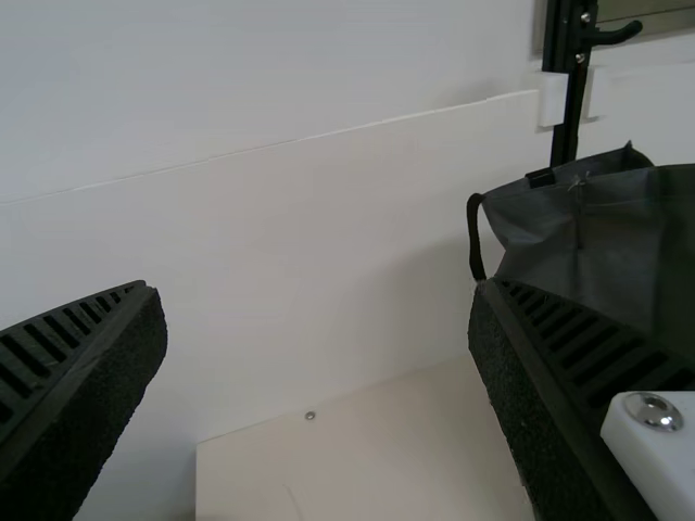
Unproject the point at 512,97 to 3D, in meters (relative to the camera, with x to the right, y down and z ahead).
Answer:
(0.204, -0.194, 0.522)

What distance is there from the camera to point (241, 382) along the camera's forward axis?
582 millimetres

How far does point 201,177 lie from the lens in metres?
0.45

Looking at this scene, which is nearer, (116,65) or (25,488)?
(25,488)

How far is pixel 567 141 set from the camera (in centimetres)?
53.8

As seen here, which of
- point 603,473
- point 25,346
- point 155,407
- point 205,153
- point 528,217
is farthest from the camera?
point 155,407

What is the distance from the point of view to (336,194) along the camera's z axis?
19.98 inches

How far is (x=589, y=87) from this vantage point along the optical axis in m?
0.54

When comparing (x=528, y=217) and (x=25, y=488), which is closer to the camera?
(x=25, y=488)

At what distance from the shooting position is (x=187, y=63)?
42.1cm

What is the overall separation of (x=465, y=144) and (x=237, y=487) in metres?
0.52

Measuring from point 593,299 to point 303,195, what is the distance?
0.31m

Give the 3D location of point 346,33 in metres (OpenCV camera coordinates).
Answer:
(-0.001, -0.240, 0.459)

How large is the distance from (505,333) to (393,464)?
0.52 meters

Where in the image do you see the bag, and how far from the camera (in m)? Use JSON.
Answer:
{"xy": [576, 227], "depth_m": 0.364}

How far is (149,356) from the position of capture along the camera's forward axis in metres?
0.10

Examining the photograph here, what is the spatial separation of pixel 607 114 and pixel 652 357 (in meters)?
0.62

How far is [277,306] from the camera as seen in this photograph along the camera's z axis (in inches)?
21.60
